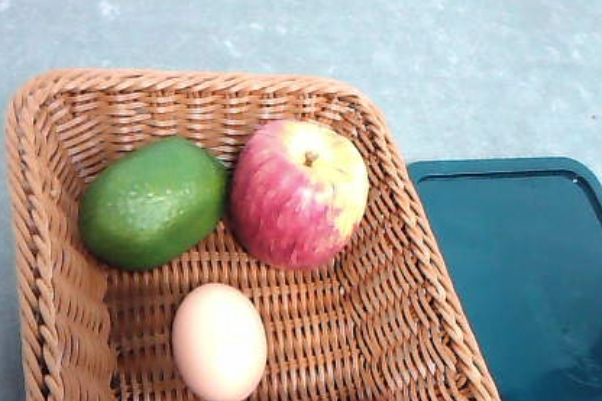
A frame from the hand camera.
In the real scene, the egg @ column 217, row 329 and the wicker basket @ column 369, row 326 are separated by 94 millimetres, point to point.
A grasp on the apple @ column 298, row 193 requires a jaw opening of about 66 millimetres.
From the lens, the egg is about 300 millimetres away.
